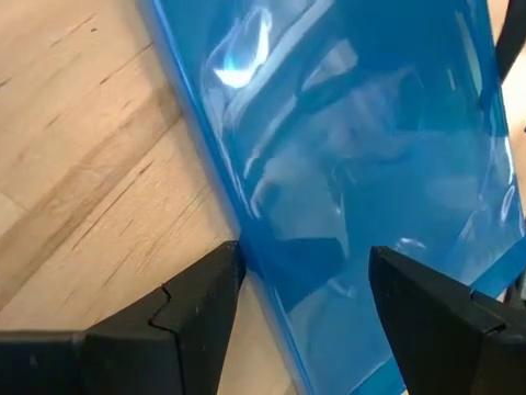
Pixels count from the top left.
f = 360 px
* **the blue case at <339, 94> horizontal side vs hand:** right
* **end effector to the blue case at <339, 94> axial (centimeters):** 2.6
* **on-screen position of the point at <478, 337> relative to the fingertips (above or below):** below
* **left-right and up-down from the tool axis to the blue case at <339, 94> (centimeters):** right: 1.0, up: 4.8
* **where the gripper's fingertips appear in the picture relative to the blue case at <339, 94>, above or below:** below
